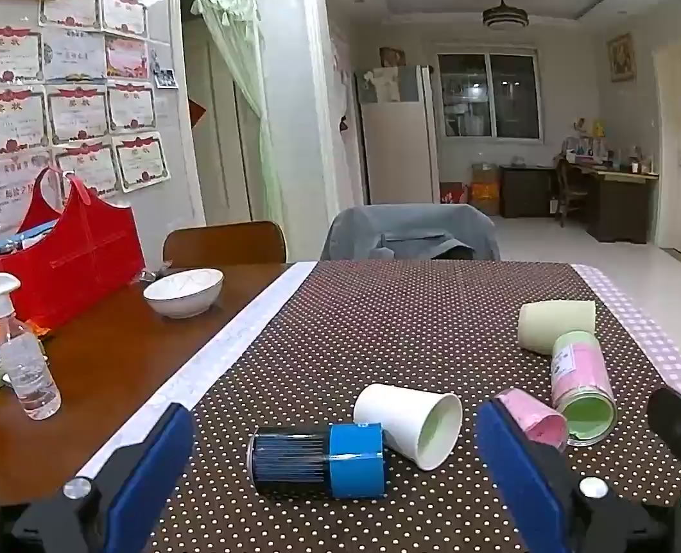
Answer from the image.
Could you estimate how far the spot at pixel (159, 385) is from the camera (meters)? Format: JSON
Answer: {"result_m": 0.50}
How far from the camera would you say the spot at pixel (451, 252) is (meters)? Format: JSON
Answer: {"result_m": 1.09}
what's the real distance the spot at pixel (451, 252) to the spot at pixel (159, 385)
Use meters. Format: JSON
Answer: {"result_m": 0.85}
